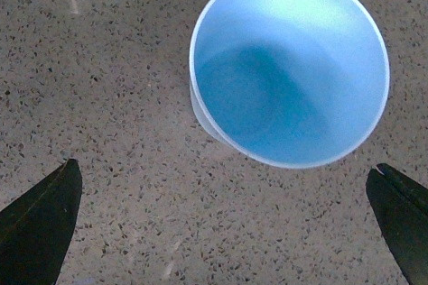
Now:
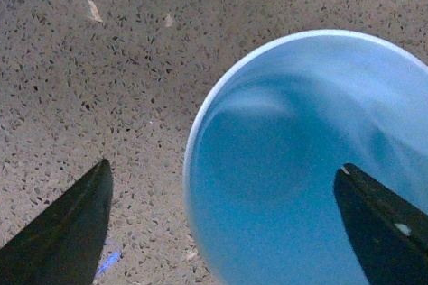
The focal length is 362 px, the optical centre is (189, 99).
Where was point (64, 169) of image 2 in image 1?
[83, 131]
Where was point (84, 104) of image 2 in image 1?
[92, 77]
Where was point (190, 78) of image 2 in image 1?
[175, 46]
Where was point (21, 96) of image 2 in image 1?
[38, 78]
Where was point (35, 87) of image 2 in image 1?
[50, 69]
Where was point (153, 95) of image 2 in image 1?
[148, 63]
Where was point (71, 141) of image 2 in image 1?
[86, 108]
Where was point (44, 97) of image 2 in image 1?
[58, 76]
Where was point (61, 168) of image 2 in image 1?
[80, 131]
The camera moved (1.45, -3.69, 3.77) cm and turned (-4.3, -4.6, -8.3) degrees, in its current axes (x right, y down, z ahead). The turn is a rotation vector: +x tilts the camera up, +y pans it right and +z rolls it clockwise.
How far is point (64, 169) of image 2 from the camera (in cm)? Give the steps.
Match in image 1: (83, 131)
Lens distortion: small
Corrected for the turn = (83, 131) rotated by (4.3, 4.6, 8.3) degrees = (113, 90)
Shift in y = 90 − 169 = -79 px
Pixels from centre = 90 − 99 = -9 px
Depth = (focal length × move down − pixels from centre × move ahead) / shift = (362 × (-3.69) − (-9) × 3.77) / (-79) = (-1335.78 − (-33.93)) / (-79) = -1301.85 / (-79) = 16.5 cm
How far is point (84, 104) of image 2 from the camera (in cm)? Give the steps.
Match in image 1: (92, 77)
Lens distortion: small
Corrected for the turn = (92, 77) rotated by (4.3, 4.6, 8.3) degrees = (128, 39)
Shift in y = 39 − 104 = -65 px
Pixels from centre = 39 − 99 = -60 px
Depth = (focal length × move down − pixels from centre × move ahead) / shift = (362 × (-3.69) − (-60) × 3.77) / (-65) = (-1335.78 − (-226.2)) / (-65) = -1109.58 / (-65) = 17.1 cm
